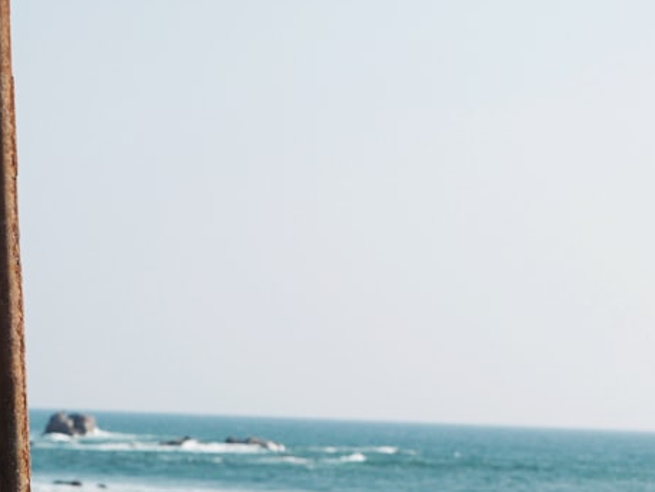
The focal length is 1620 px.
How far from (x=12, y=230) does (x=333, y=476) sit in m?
59.4

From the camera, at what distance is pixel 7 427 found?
4.14 meters

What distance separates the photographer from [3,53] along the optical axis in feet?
13.8

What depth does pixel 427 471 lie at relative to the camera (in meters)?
68.1

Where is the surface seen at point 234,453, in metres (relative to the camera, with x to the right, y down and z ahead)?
(-4.44, 9.94, 77.49)

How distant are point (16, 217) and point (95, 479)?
55.6 m

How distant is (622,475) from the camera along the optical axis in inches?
2782

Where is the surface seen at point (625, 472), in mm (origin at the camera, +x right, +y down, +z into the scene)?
(13373, 10154, 72917)

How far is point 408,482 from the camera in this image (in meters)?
61.6

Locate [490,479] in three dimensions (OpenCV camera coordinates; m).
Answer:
(6.58, 9.43, 65.55)

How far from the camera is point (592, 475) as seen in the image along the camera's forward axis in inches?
2781

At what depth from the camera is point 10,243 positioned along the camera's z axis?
13.8ft

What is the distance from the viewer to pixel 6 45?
421 cm

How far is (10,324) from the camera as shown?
4152mm
